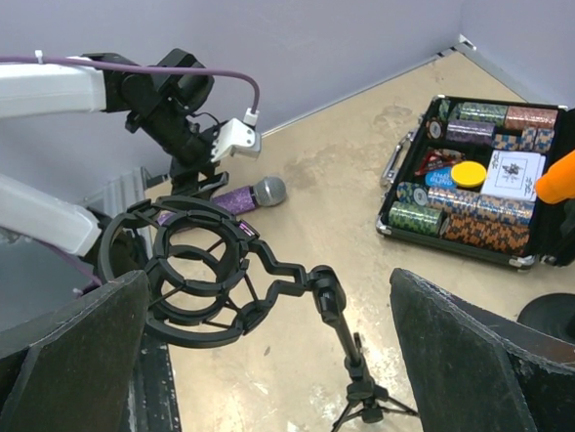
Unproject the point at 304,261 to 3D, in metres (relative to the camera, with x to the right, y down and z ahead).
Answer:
(0.025, 0.071, 0.660)

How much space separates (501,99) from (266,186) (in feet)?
1.467

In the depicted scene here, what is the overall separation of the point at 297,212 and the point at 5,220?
1.393ft

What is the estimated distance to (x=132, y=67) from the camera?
506mm

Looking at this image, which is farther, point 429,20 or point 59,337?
point 429,20

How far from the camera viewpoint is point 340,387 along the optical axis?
529mm

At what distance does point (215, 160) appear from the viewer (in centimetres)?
62.9

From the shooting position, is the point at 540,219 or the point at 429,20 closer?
the point at 540,219

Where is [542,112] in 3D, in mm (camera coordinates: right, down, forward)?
(389, -157, 663)

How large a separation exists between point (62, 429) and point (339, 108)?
2.758ft

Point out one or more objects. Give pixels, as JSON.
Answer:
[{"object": "empty shock-mount ring", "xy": [200, 271]}, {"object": "stand", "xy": [268, 280]}]

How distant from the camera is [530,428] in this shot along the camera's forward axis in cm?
7.3

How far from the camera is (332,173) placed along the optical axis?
0.761 meters

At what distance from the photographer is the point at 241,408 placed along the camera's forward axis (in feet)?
1.783

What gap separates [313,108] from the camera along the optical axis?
934 millimetres

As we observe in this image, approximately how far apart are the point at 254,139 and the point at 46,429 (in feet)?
1.842

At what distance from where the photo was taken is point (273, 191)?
0.719 metres

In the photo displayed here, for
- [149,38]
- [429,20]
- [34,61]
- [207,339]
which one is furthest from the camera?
[429,20]
